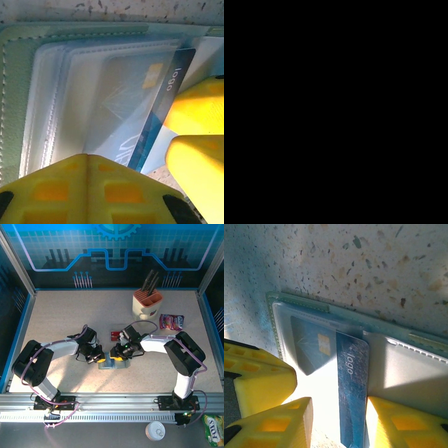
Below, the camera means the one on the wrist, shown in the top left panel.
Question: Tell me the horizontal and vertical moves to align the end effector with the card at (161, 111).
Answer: 3.7 centimeters right, then 0.3 centimeters up

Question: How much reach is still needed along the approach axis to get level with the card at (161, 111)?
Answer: 3.4 centimeters

